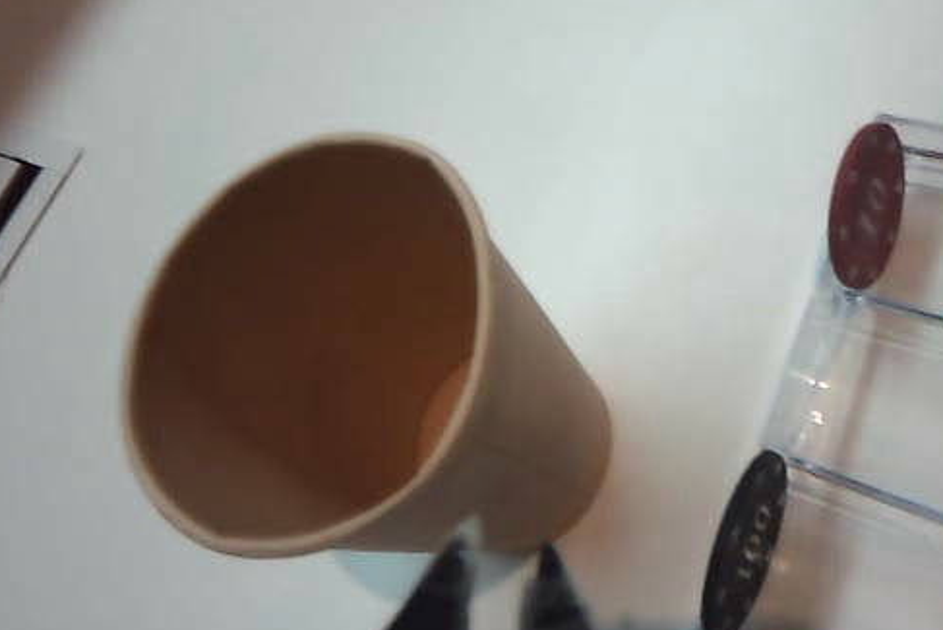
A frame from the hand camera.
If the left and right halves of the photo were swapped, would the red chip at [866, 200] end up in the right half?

no

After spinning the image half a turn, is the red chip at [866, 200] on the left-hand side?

yes

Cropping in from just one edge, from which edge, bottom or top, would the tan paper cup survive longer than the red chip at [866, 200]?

top

